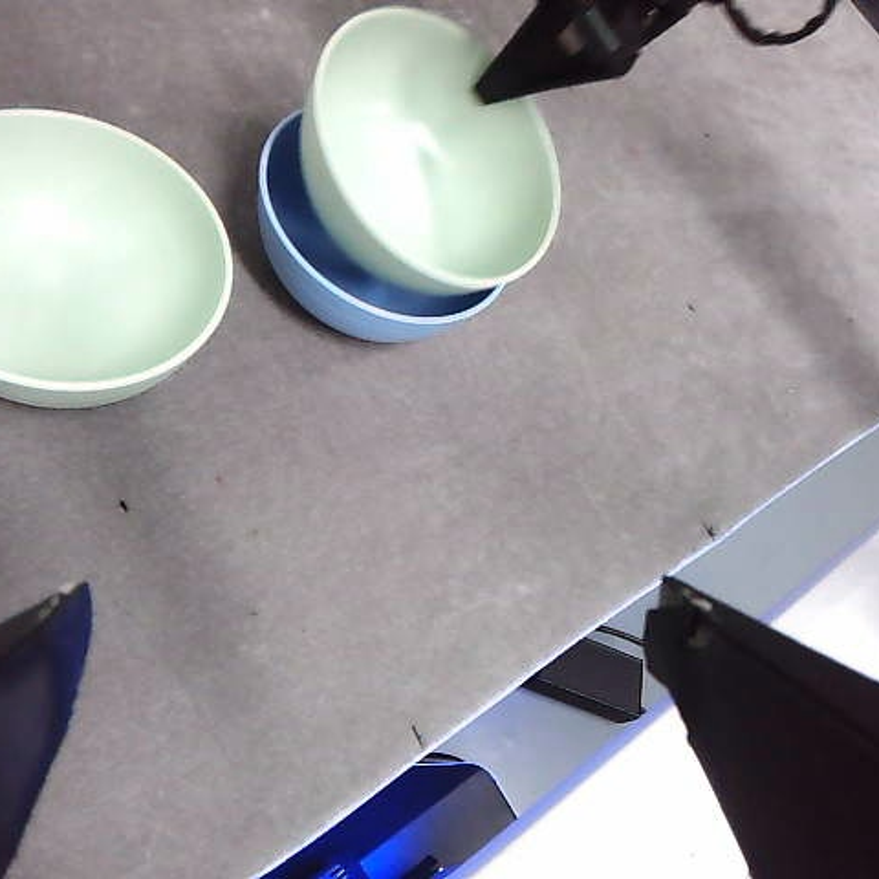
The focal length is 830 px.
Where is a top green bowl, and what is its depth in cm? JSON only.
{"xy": [431, 184], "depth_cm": 46.4}
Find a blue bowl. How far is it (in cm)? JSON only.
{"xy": [370, 310], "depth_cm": 38.3}
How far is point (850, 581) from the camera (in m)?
0.525
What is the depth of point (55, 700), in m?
0.117
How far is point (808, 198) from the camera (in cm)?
68.2
